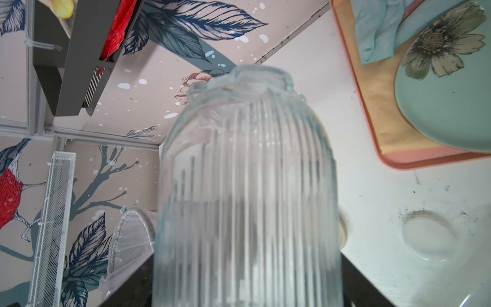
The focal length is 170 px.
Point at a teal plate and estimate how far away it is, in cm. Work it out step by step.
Position in the image: (444, 73)
Edges: (442, 15), (442, 144)
Span in the image = 144 - 15 = 129 px
True span ≈ 17.7 cm
Distance from the camera = focal length * true span / span in the image = 170 * 17.7 / 129 = 23.3 cm
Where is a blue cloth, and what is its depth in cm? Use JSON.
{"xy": [381, 32], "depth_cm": 29.9}
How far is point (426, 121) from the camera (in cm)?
25.8
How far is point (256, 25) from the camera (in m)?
0.443
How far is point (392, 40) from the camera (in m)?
0.285
